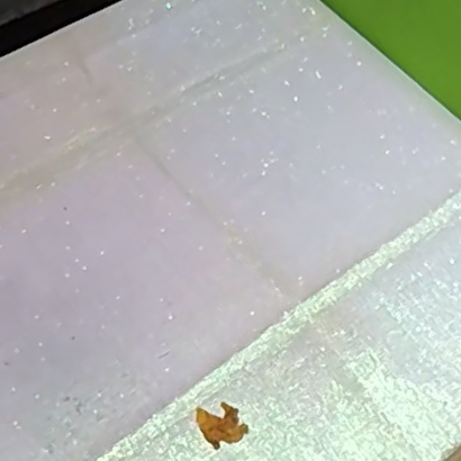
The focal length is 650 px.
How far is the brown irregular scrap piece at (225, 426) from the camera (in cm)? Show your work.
Endpoints: (197, 407), (217, 449)
Actual size ≈ 3.8 cm
Size in the image = √((217 - 197)² + (449 - 407)²) = 47 px
Distance from the camera = focal length × actual size / size in the image = 650 × 3.8 / 47 = 52.6 cm
